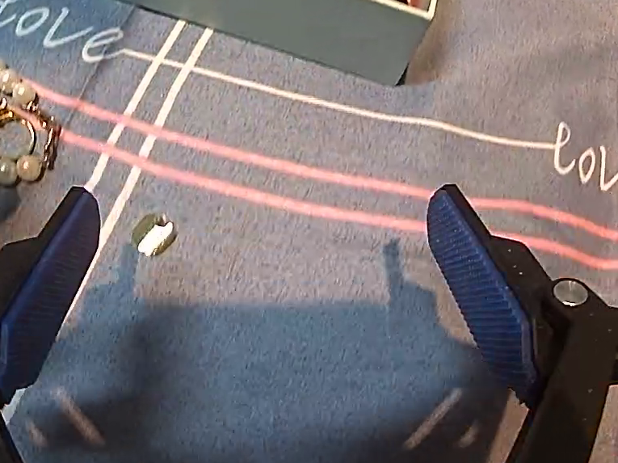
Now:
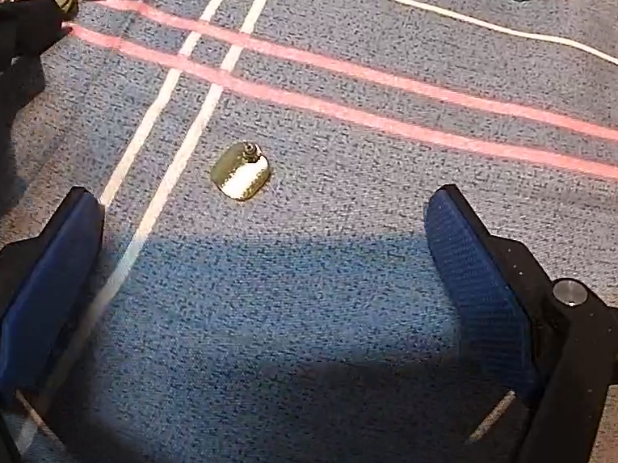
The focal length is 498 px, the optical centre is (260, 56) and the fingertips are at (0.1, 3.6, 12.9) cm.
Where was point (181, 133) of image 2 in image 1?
[110, 204]
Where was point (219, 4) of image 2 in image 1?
[139, 101]
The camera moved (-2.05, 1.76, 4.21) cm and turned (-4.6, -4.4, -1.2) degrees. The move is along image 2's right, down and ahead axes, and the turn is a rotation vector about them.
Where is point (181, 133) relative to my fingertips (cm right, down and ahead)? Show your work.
In image 1: (110, 204)
Lens distortion: too large to triangulate
Depth by eye ≈ 13.2 cm
Right of the camera = (x - centre x) · depth / focal length = (181 - 260) · 13.2 / 498 = -2.1 cm
Down from the camera = (y - centre y) · depth / focal length = (133 - 56) · 13.2 / 498 = 2.0 cm
From the fingertips = (right, down, depth) - fingertips = (-2.1, 2.0, 13.2) - (0.1, 3.6, 12.9) = (-2.2, -1.6, 0.3) cm
If I closed now, would that point be between the fingertips? maybe
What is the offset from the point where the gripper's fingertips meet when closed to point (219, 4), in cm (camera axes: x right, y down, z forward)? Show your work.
In image 1: (139, 101)
Lens distortion: small
With the camera's turn undone = (139, 101) rotated by (4.6, 4.4, 1.2) degrees = (179, 58)
Shift in y = 58 - 4 = 54 px
Pixels from centre = 58 - 56 = 2 px
Depth = (focal length · move down - pixels from centre · move ahead) / shift = (498 · 1.76 - 2 · 4.21) / 54 = (876.48 - 8.42) / 54 = 868.06 / 54 = 16.1 cm
Right of the camera = (x - centre x) · depth / focal length = (219 - 260) · 16.1 / 498 = -1.3 cm
Down from the camera = (y - centre y) · depth / focal length = (4 - 56) · 16.1 / 498 = -1.7 cm
From the fingertips = (right, down, depth) - fingertips = (-1.3, -1.7, 16.1) - (0.1, 3.6, 12.9) = (-1.4, -5.3, 3.2) cm
If I closed now, would that point be between the fingertips? no
